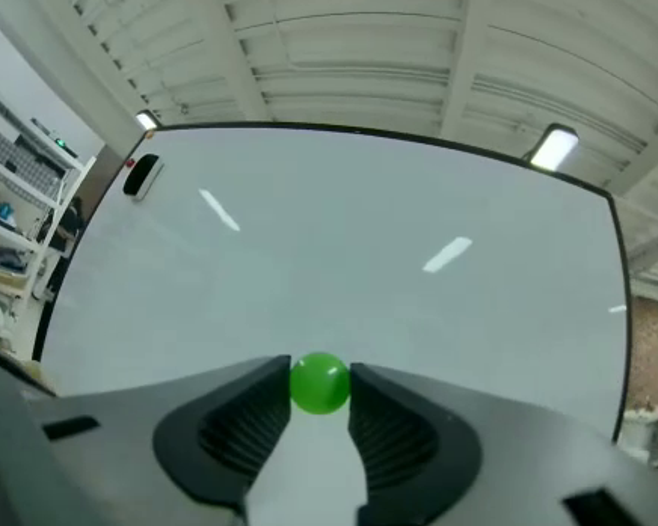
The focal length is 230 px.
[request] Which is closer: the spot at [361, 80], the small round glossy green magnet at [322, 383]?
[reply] It looks like the small round glossy green magnet at [322, 383] is nearer.
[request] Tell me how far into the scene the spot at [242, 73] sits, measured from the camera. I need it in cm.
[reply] I'd estimate 132.8 centimeters.
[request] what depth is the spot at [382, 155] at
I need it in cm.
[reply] Approximately 36.7 centimeters.
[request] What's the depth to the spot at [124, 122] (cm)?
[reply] Close to 194.1 centimeters.
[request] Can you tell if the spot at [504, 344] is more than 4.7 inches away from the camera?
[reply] yes
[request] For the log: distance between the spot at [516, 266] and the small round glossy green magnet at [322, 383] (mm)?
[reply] Approximately 335 millimeters.
